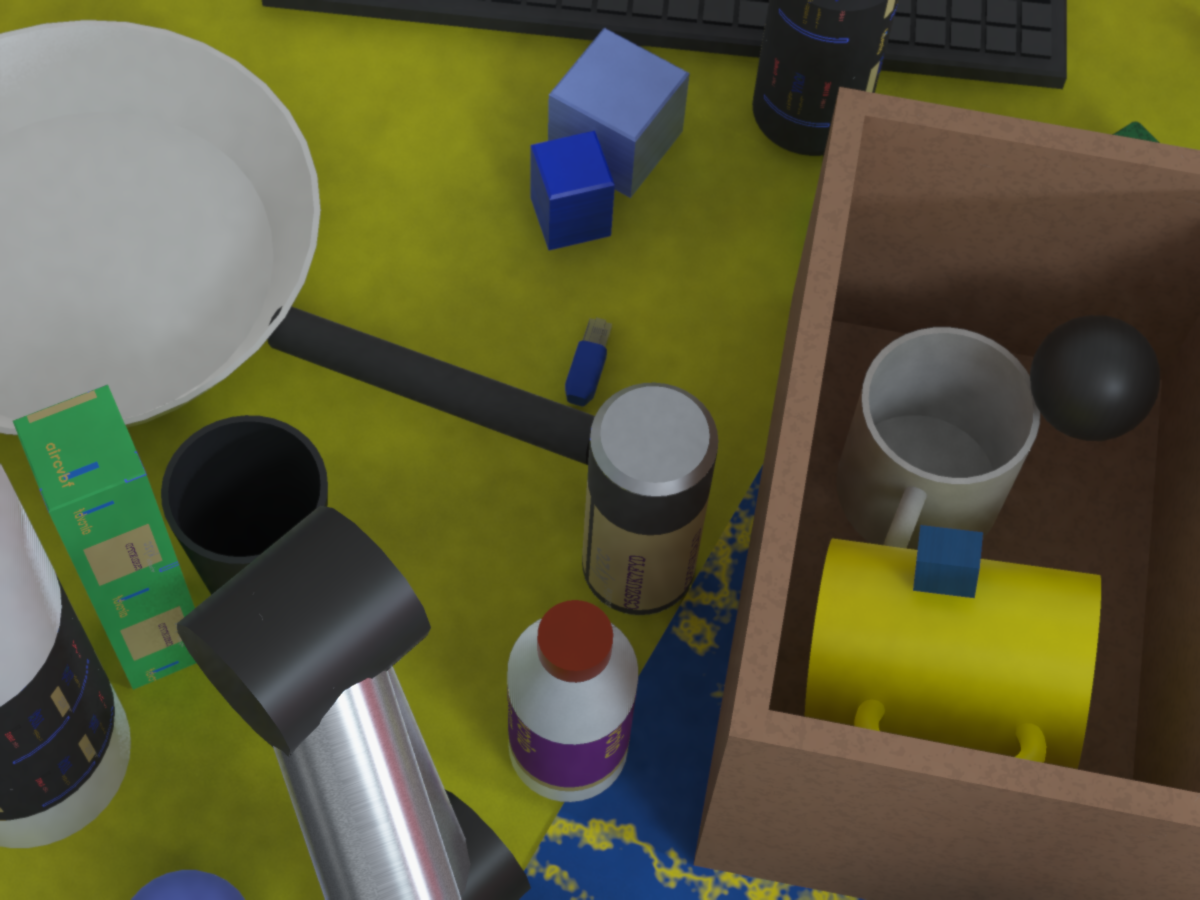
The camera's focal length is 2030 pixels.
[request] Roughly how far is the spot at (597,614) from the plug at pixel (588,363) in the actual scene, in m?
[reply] 0.215
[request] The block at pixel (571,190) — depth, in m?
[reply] 0.995
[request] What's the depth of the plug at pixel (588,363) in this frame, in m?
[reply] 0.990
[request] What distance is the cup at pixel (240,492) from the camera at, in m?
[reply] 0.900
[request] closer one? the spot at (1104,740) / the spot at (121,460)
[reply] spot at (121,460)
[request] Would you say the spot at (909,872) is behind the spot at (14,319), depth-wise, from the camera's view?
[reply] No
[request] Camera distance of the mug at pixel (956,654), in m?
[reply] 0.819
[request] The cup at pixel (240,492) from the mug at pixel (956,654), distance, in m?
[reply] 0.320
